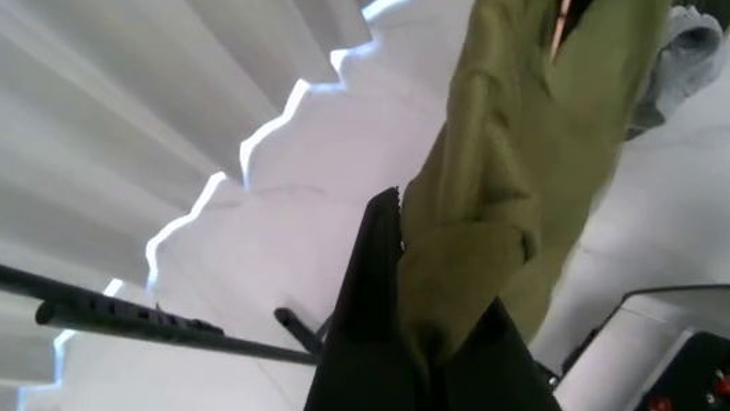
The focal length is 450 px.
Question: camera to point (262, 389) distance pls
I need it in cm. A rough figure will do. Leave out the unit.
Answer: 109

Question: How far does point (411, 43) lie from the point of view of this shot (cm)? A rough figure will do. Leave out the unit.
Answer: 138

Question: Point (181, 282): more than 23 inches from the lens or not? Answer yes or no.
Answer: Yes

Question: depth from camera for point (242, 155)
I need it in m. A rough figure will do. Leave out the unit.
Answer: 1.38

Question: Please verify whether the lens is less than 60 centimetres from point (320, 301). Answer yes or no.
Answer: No

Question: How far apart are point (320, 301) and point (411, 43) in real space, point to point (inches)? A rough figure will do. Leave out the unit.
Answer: 32

